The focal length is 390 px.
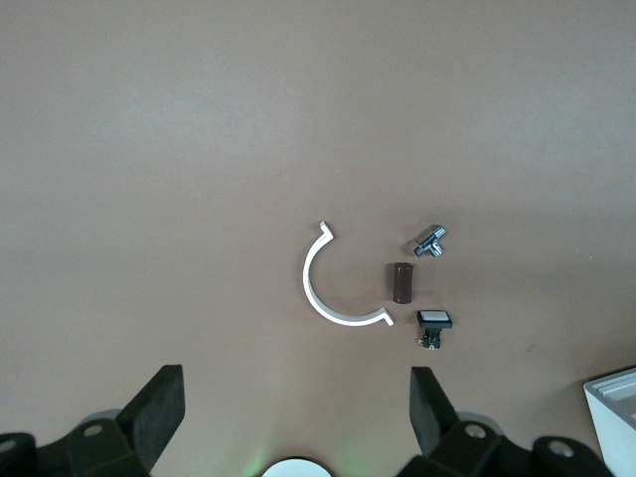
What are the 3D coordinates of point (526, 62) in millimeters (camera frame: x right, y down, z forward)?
(296, -261, 552)

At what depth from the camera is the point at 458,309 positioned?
63.6cm

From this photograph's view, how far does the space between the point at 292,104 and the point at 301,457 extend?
0.618m

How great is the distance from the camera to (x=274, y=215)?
0.612 metres

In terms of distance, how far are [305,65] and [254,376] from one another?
0.516 meters

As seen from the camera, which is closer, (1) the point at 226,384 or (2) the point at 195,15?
(2) the point at 195,15

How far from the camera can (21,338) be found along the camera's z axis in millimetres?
674

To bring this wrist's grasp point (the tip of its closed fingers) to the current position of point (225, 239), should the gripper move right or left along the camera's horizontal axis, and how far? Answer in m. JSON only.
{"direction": "left", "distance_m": 0.145}

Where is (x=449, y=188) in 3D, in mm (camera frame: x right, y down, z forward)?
(198, -84, 594)

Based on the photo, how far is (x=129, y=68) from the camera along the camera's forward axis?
57.1 centimetres

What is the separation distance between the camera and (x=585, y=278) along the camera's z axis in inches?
24.31

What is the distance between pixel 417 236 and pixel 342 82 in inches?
10.24

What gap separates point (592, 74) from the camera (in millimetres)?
552

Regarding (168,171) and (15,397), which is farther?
(15,397)

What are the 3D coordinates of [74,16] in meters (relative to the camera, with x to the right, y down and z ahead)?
(-0.361, -0.331, 0.559)

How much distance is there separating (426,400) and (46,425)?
85.0 centimetres

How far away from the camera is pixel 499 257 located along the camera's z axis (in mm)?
615

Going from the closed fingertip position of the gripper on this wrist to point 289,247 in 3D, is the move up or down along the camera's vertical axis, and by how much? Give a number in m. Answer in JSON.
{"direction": "up", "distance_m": 0.054}

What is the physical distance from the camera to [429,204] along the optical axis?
600 millimetres

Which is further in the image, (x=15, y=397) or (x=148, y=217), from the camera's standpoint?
(x=15, y=397)

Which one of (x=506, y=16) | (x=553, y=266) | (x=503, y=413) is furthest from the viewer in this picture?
(x=503, y=413)

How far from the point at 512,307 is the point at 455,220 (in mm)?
179

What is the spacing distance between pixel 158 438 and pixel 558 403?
746 mm

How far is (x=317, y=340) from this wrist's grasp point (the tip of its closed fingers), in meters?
0.503

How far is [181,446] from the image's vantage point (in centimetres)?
71.1

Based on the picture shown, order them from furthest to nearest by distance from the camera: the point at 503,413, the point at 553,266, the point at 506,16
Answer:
the point at 503,413 → the point at 553,266 → the point at 506,16

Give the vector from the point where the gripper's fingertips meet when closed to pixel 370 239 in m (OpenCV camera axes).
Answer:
(0.088, -0.067, 0.451)
